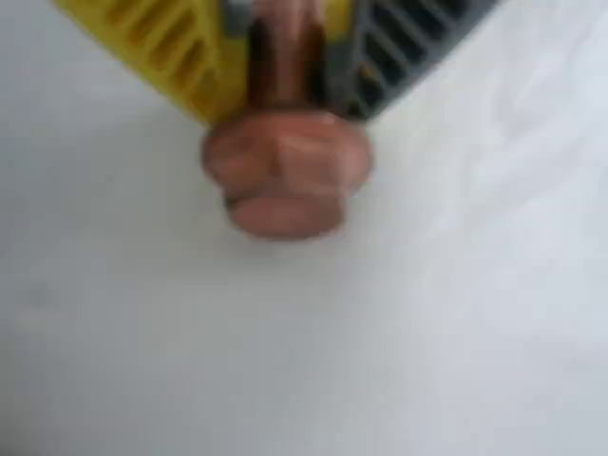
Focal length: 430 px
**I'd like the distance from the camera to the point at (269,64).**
It's about 8.2 cm away.

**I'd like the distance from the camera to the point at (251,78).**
It's about 8.3 cm away.

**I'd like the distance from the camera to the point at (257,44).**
It's about 8.3 cm away.

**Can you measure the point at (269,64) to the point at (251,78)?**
~0.4 cm

